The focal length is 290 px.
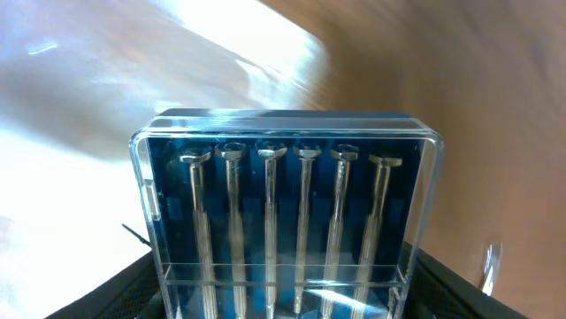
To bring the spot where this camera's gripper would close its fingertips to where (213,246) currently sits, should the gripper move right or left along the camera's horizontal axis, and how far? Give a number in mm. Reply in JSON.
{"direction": "left", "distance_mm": 19}

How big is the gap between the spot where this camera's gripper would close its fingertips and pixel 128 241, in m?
0.251

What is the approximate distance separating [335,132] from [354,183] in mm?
15

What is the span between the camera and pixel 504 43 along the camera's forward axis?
0.309 meters

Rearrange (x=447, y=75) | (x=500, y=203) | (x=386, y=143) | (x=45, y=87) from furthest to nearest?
1. (x=500, y=203)
2. (x=447, y=75)
3. (x=45, y=87)
4. (x=386, y=143)

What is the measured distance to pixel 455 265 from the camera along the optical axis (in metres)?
0.334

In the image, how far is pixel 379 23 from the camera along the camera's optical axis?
292 millimetres

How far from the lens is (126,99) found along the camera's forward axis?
272 mm

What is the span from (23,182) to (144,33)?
0.597 feet

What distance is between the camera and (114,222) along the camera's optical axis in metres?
0.284

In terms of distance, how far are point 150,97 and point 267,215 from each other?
241 mm

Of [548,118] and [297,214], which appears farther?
[548,118]

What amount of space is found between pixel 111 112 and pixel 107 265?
0.502ft

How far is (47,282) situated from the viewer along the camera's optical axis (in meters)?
0.283

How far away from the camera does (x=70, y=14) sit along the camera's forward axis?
25.8 cm

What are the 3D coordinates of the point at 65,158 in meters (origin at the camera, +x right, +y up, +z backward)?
(-0.206, 0.000, -0.272)

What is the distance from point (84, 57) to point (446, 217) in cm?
40.9

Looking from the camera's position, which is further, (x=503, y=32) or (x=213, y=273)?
(x=503, y=32)

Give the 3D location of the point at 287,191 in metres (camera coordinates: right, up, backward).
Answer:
(0.002, -0.009, -0.077)

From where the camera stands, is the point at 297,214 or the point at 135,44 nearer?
the point at 297,214

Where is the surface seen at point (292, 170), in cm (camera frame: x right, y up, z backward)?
(0.3, -0.3, -7.5)

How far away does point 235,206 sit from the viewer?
7.7cm

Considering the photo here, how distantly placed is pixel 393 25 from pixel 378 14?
20 millimetres

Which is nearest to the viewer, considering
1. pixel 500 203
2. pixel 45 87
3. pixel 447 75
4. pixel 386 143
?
pixel 386 143

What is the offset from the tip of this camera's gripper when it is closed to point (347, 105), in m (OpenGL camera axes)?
(0.069, 0.089, -0.203)

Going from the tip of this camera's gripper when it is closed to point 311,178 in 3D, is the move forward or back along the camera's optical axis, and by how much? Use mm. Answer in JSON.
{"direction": "back", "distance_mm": 20}

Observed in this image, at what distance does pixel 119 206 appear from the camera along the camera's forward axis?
0.283m
